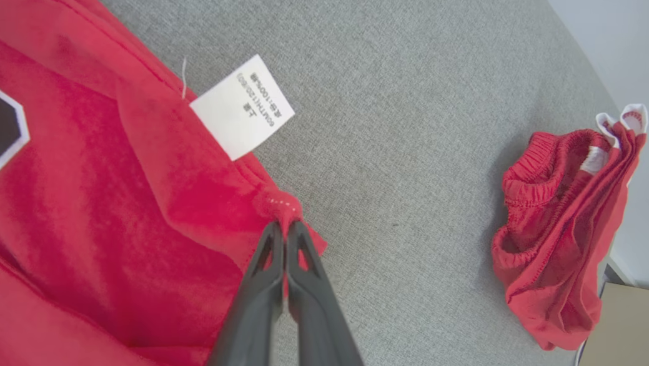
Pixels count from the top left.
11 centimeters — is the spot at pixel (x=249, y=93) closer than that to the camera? no
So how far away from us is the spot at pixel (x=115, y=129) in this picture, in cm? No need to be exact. 14 centimeters
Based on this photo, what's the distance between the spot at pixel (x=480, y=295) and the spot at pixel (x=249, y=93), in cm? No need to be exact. 22 centimeters
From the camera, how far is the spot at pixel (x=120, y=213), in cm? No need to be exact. 14 centimeters
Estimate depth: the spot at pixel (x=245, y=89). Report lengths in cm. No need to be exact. 16 centimeters
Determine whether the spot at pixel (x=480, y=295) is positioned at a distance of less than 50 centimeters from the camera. yes
